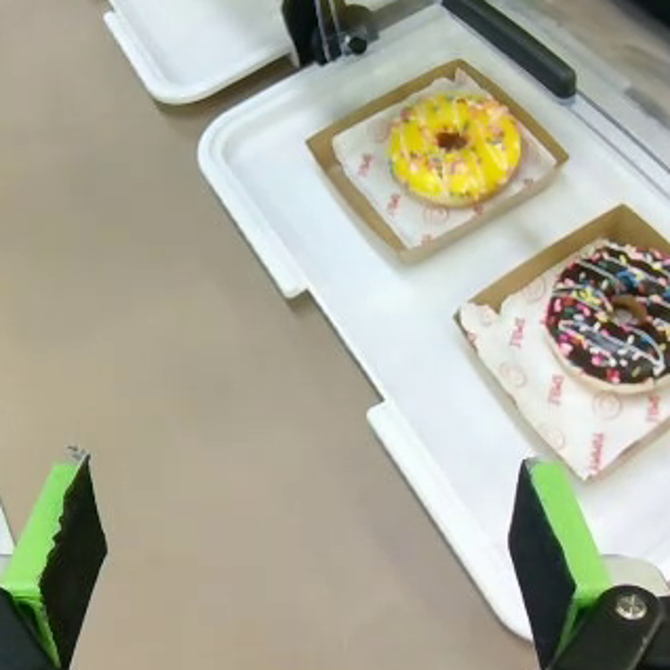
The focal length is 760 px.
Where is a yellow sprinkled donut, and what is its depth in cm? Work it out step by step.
Pixel: (456, 150)
Opposite edges: (390, 150), (521, 150)
Apparent span = 521 - 390 = 131 px
Real span: about 9.3 cm
Depth = focal length * real span / apparent span = 760 * 9.3 / 131 = 54.0 cm
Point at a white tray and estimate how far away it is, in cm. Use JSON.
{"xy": [456, 441], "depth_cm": 43.8}
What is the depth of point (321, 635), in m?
0.40
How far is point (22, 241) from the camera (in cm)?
61.7
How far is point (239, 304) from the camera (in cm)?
53.1
